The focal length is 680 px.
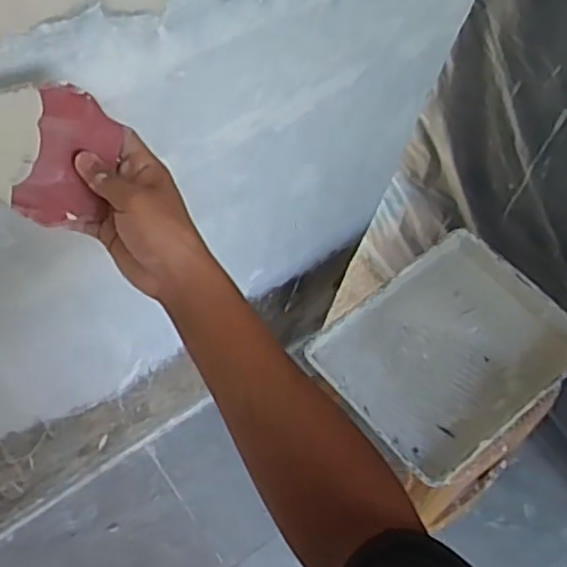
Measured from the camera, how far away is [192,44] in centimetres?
56.0

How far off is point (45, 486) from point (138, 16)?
0.991 meters

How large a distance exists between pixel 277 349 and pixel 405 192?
0.928 meters

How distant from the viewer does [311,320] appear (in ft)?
4.782

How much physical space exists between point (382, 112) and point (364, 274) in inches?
31.15

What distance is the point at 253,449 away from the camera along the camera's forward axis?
464mm

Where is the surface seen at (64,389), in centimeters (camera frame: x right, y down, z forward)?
(-32.0, 15.3, 95.7)

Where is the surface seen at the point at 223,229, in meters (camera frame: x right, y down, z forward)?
(-0.081, -0.072, 0.878)

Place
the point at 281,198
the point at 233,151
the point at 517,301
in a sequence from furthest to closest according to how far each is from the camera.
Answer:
the point at 517,301 → the point at 281,198 → the point at 233,151

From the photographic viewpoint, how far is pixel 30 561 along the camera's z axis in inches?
50.09

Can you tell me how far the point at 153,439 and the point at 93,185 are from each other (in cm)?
102.1

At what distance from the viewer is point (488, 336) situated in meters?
1.115

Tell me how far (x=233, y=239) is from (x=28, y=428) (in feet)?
1.365

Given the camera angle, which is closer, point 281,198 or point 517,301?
point 281,198

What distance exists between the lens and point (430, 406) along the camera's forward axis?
3.516ft

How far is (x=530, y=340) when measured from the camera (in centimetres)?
109.7

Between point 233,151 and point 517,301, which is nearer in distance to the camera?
point 233,151

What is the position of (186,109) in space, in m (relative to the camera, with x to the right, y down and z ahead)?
(-0.091, -0.163, 0.618)

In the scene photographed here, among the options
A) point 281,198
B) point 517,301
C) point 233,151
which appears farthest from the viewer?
point 517,301

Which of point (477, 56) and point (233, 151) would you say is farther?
point (477, 56)

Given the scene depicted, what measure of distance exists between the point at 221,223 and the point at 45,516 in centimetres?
79.4

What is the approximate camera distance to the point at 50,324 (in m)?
0.802

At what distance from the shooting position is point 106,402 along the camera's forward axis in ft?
3.597
